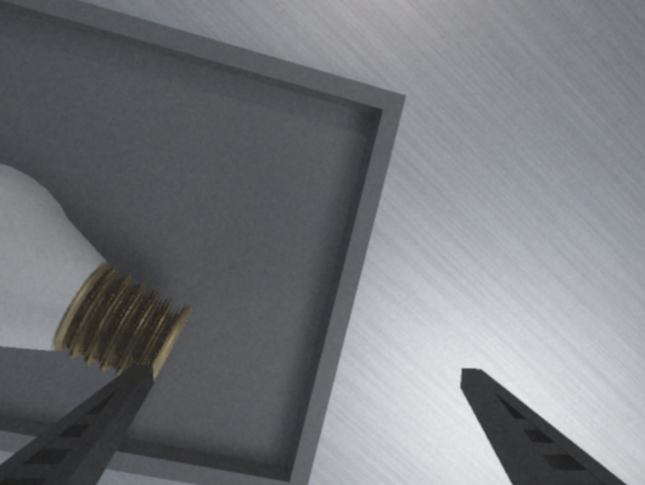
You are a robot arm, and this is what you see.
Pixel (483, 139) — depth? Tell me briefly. Looking through the camera, pixel (483, 139) is about 0.174 metres away.
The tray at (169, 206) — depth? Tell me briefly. Looking through the camera, the tray at (169, 206) is about 0.158 metres away.
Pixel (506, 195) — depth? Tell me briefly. Looking through the camera, pixel (506, 195) is about 0.177 metres away.
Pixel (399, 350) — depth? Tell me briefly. Looking through the camera, pixel (399, 350) is about 0.175 metres away.
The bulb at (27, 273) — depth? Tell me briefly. Looking through the camera, the bulb at (27, 273) is about 0.116 metres away.
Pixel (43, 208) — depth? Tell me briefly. Looking through the camera, pixel (43, 208) is about 0.125 metres away.
